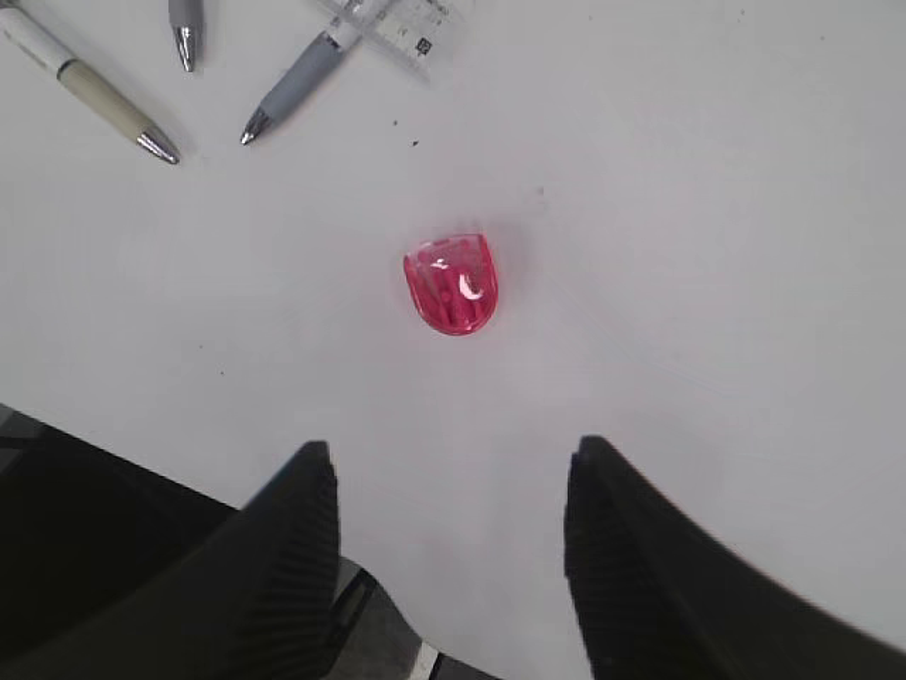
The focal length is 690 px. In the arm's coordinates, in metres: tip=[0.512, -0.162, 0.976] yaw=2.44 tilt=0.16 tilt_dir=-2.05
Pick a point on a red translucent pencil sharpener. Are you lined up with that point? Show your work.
Red translucent pencil sharpener: pixel (450, 275)
Going straight down, the gripper lands at: (456, 264)
Error right in the image ≈ -0.002 m
Error up in the image ≈ -0.004 m
Image right, in the arm's axes = (cos(yaw), sin(yaw)) = (cos(2.44), sin(2.44)) = (-0.764, 0.645)
Image up, in the arm's axes = (-sin(yaw), cos(yaw)) = (-0.645, -0.764)
Move = error right · image right + error up · image up = -0.002 · (-0.764, 0.645) + (-0.004) · (-0.645, -0.764) = (0.004, 0.002) m
Target = tip + move = (0.512, -0.162) + (0.004, 0.002) = (0.516, -0.160) m
Distance to move = √(0.004² + 0.002²) = 0.004 m
Lined up (within 0.02 m)? 0.004 < 0.02, so yes
